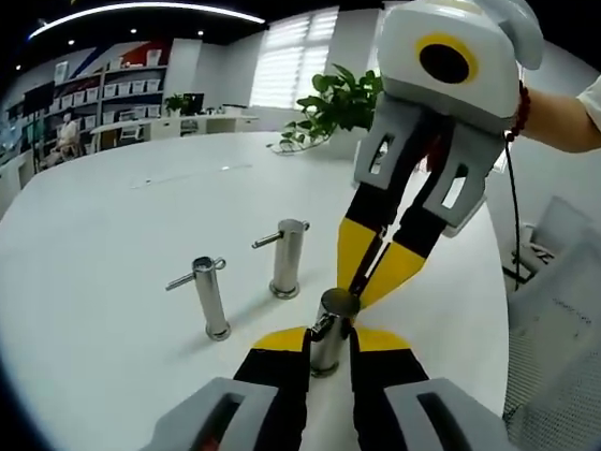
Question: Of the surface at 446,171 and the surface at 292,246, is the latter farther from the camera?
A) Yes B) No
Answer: A

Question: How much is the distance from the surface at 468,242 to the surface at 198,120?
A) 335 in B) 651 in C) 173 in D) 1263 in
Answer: C

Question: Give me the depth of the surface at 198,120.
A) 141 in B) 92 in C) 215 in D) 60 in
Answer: A

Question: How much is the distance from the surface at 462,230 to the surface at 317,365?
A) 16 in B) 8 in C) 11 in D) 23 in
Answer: A

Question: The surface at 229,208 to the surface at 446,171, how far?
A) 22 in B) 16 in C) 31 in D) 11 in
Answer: D

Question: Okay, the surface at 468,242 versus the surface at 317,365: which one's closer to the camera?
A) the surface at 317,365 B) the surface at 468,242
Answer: A

